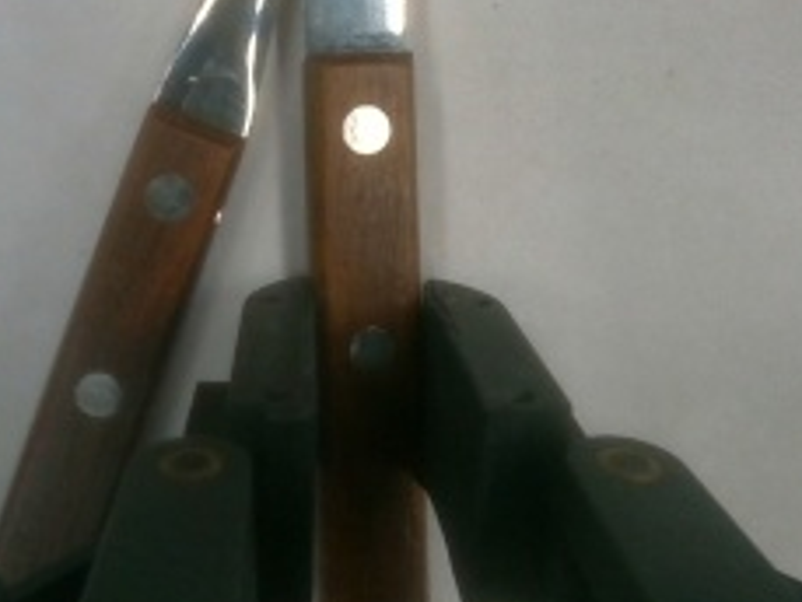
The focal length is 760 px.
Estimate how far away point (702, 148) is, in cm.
11.2
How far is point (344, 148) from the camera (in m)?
0.083
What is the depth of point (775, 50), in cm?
11.0
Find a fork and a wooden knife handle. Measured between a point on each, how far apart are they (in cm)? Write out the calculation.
Fork: pixel (138, 281), depth ≈ 10.2 cm
Wooden knife handle: pixel (365, 246), depth ≈ 8.4 cm
Gap across the image ≈ 2.9 cm
Depth gap = 10.2 - 8.4 = 1.8 cm
Total distance = √(gap across the image² + depth gap²) = √(2.9² + 1.8²) = 3.4 cm
